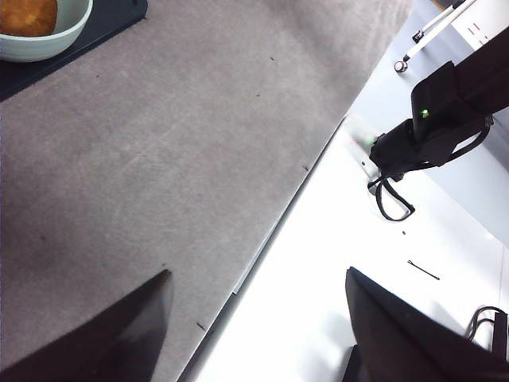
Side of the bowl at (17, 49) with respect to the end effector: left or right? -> left
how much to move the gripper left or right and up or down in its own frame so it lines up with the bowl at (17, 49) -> left 7.5 in, up 3.0 in
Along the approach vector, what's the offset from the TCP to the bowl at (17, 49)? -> 7.8 in
